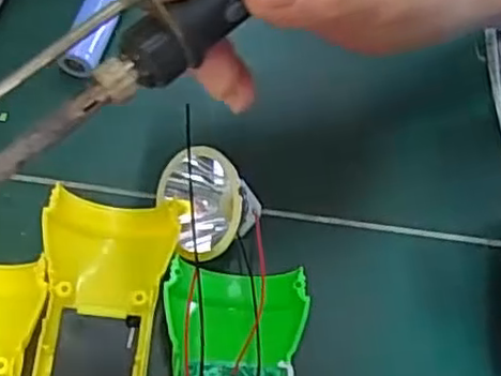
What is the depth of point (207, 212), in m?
0.267
